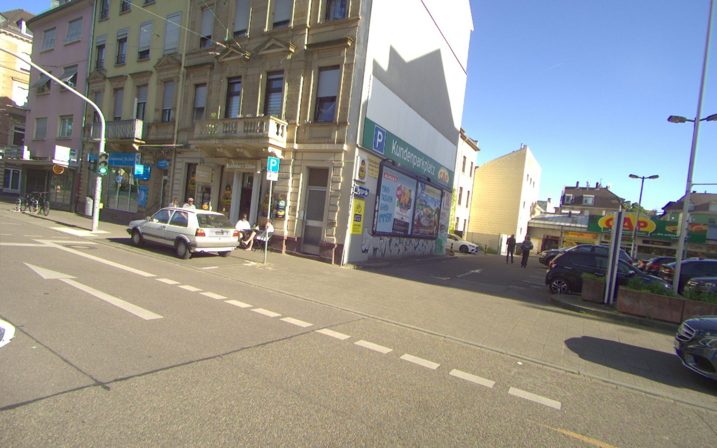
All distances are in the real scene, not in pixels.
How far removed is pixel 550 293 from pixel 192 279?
35.7 feet

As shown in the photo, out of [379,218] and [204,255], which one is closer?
[204,255]

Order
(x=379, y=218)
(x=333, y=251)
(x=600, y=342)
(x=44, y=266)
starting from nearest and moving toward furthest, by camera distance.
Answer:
(x=600, y=342)
(x=44, y=266)
(x=333, y=251)
(x=379, y=218)

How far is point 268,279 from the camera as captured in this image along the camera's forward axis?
947 centimetres

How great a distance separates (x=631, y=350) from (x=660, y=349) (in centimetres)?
79

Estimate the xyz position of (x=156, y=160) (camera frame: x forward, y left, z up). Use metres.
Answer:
(19.14, 10.58, 3.66)

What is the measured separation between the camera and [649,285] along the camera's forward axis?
909 centimetres

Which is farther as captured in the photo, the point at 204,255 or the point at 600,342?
the point at 204,255

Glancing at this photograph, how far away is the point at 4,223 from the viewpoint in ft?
47.3

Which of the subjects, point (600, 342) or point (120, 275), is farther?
point (120, 275)

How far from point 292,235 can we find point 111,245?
19.4ft

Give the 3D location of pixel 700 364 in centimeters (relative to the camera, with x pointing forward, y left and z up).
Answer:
(537, -497, -183)

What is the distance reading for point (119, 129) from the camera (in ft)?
64.2

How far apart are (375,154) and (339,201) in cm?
230

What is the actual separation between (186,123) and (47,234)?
7533mm

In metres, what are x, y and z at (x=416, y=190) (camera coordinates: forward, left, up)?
(17.80, -2.73, 2.03)

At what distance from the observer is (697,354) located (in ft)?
17.8

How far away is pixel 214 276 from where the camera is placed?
29.9ft

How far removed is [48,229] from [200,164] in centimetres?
620

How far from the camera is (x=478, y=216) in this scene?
149ft

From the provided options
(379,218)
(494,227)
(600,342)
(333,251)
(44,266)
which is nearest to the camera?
(600,342)

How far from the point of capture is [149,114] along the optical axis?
19369mm

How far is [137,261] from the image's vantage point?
9822mm
